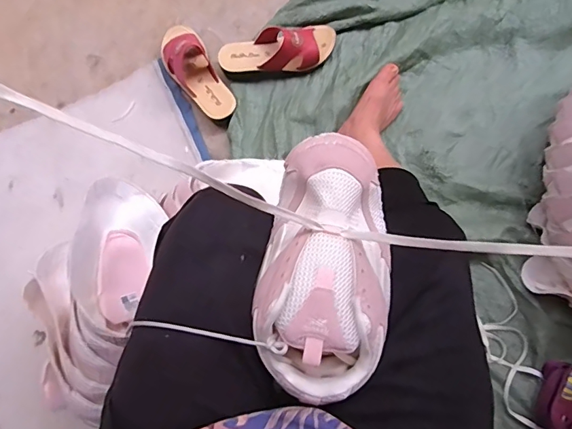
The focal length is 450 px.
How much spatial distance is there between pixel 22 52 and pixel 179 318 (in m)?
0.833

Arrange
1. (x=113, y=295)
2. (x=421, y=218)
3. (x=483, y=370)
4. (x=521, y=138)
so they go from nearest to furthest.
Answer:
1. (x=483, y=370)
2. (x=421, y=218)
3. (x=113, y=295)
4. (x=521, y=138)

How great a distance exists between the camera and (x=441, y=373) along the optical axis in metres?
0.418

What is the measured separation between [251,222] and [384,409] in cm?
21.7

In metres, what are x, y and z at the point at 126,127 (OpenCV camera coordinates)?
(-0.306, -0.167, 0.886)

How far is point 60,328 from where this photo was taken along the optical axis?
57.5 centimetres

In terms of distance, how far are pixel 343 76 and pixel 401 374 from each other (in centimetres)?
61.2

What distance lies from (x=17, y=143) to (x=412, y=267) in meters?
0.799

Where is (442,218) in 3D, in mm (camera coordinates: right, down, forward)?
(182, 4, 518)

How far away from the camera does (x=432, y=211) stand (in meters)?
0.528

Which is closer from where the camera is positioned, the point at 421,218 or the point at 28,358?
the point at 421,218

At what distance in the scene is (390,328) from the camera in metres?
0.441

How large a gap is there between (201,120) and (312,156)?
50.7 centimetres

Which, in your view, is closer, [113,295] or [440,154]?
[113,295]

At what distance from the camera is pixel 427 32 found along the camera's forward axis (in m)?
0.859

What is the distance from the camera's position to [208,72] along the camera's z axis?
89.4 cm

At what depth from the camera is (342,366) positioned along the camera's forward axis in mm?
434

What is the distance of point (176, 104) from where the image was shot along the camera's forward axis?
2.976 feet

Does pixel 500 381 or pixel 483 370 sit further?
pixel 500 381

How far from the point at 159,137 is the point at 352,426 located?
66.0 centimetres

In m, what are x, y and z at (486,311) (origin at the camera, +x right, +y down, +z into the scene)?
(0.350, 0.170, 0.778)

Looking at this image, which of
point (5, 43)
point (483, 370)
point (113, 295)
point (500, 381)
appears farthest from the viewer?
point (5, 43)

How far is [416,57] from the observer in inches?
34.13
